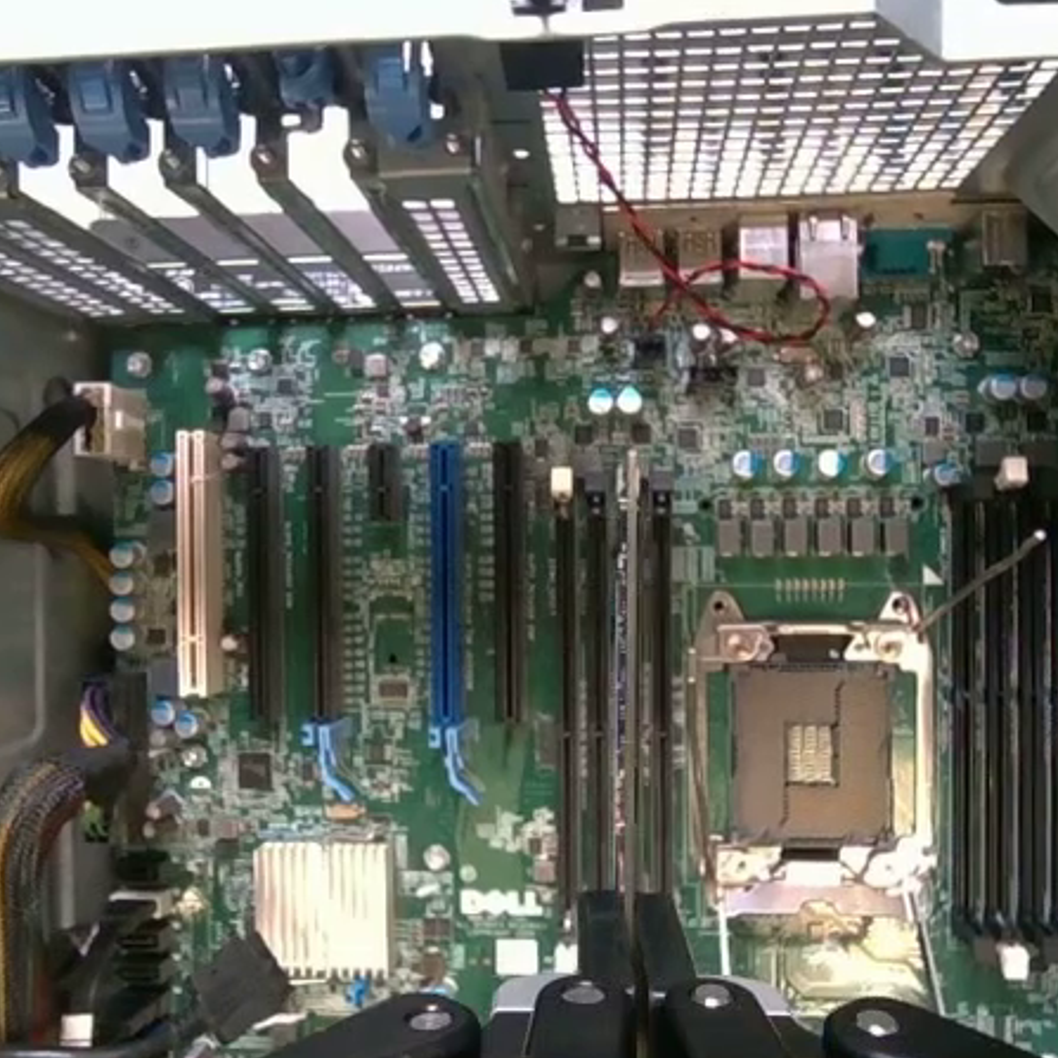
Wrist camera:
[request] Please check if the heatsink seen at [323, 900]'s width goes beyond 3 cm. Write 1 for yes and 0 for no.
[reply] 1
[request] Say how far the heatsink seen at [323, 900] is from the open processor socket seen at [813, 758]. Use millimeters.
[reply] 165 mm
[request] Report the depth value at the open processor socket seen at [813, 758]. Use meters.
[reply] 0.298 m
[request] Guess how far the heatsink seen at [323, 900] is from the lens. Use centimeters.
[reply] 30.2 cm
